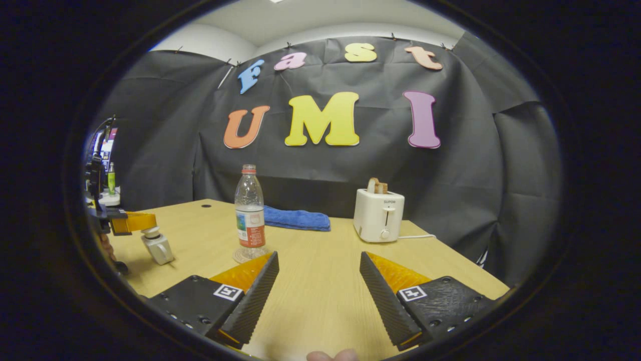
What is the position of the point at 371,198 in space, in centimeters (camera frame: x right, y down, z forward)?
(13.7, 4.4, 42.3)

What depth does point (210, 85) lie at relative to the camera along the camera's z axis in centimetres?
83.7

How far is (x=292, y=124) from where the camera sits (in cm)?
71.0

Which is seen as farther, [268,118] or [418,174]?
[268,118]

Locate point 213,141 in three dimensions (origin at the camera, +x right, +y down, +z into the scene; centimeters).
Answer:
(-72.1, -32.4, 84.4)

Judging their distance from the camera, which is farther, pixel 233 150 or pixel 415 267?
pixel 233 150

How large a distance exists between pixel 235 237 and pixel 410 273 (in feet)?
1.475

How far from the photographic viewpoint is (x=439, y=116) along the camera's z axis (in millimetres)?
499

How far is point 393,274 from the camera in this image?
9.3 centimetres

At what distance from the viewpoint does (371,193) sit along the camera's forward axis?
0.460m

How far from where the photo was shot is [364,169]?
0.618 metres

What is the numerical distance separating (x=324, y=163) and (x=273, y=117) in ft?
1.343

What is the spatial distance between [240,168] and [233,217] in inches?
12.96

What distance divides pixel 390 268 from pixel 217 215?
2.242ft

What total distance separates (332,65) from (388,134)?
1.933 feet

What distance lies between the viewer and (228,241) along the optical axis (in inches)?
14.04

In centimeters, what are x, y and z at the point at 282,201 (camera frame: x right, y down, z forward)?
(-18.7, 9.3, 72.3)

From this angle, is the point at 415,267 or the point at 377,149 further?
the point at 377,149

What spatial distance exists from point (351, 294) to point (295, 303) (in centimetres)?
9.7

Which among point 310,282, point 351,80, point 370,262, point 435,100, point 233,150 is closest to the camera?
point 370,262

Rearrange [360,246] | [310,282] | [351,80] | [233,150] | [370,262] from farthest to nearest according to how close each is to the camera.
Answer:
[233,150], [351,80], [360,246], [310,282], [370,262]

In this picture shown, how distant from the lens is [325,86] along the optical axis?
0.677m

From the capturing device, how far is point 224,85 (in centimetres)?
91.4
